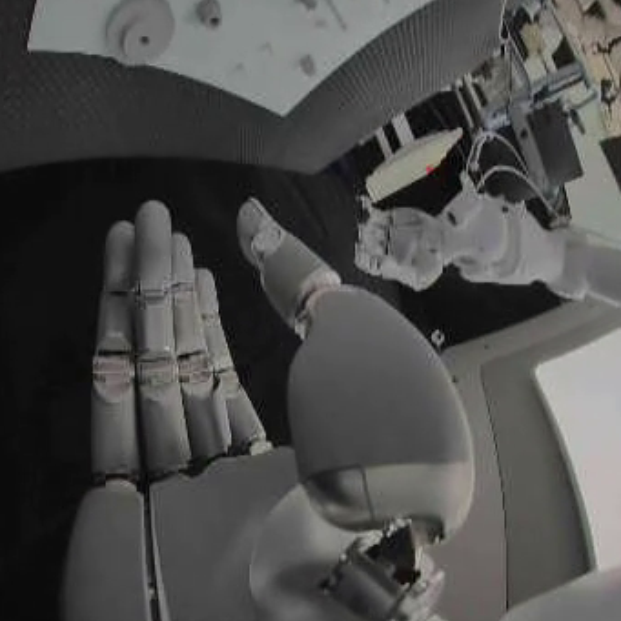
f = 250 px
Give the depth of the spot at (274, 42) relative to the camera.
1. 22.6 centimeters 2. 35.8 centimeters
1.
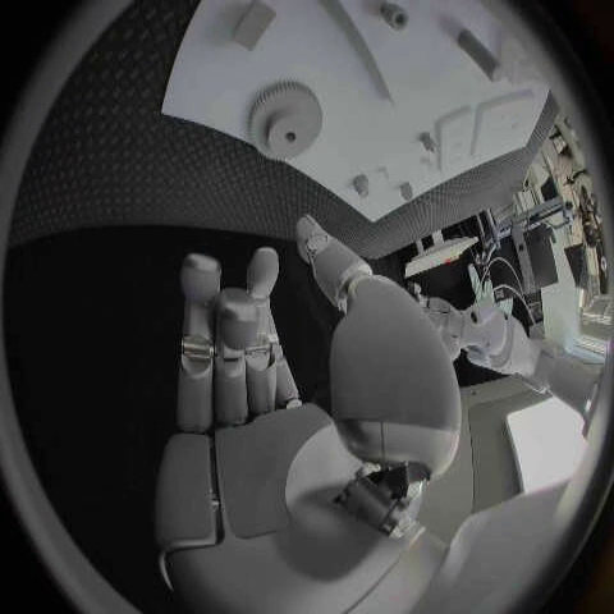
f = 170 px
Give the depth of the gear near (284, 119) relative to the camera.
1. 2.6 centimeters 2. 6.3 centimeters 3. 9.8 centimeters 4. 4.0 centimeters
3.
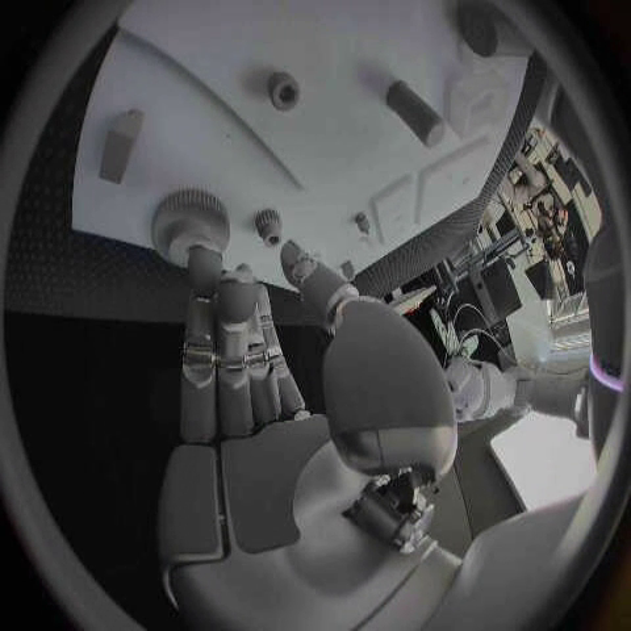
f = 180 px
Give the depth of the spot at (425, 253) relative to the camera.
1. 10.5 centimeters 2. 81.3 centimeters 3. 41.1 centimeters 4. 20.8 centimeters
3.
